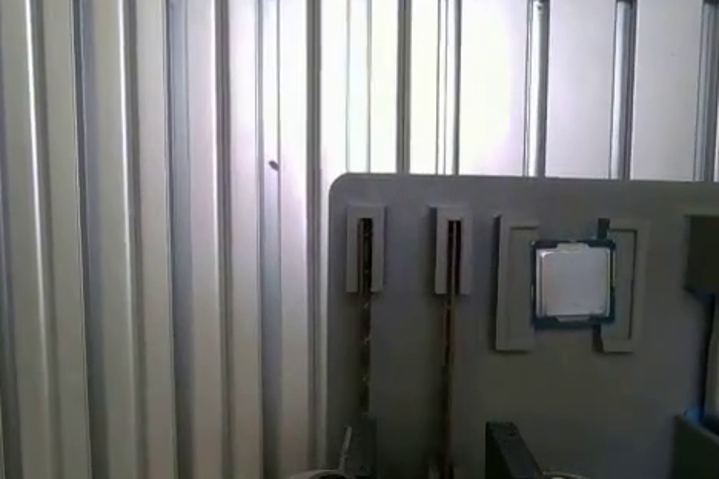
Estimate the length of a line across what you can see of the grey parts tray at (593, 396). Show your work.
Actual size ≈ 17.0 cm
Opposite edges: (328, 383), (699, 390)
Size in the image = √((699 − 328)² + (390 − 383)²) = 371 px
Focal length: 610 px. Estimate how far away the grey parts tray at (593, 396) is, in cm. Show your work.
Distance = focal length × actual size ÷ size in the image = 610 × 17.0 ÷ 371 = 28.0 cm
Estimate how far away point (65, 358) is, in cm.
27.5
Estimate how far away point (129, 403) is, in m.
0.278
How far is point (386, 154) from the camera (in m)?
0.270
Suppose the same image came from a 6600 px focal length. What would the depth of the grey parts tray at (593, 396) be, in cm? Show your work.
Distance = focal length × actual size ÷ size in the image = 6600 × 17.0 ÷ 371 = 302.4 cm
